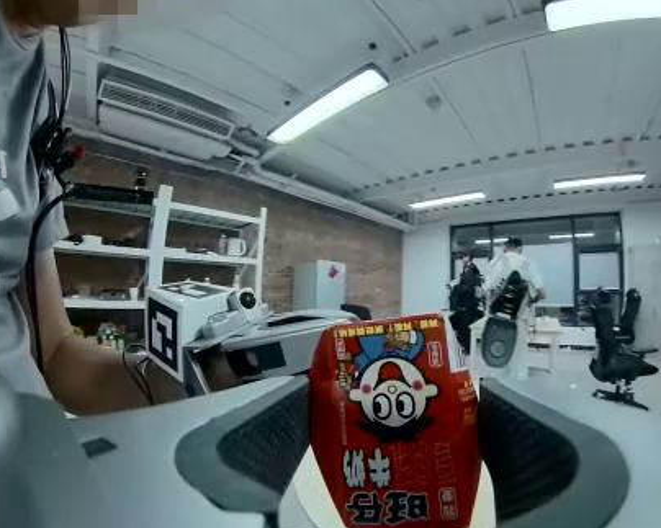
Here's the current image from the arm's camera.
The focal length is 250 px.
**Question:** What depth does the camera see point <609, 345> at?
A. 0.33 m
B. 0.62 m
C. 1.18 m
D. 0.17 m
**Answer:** C. 1.18 m

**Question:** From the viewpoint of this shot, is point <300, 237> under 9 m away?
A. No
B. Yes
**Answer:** B. Yes

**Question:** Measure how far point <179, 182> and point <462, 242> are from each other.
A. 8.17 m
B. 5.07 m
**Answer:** B. 5.07 m

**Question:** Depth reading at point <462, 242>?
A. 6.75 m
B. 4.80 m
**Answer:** B. 4.80 m

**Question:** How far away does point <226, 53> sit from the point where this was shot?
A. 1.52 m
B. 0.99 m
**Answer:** A. 1.52 m

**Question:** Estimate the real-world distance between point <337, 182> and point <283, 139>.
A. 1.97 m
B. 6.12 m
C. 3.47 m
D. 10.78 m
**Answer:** A. 1.97 m

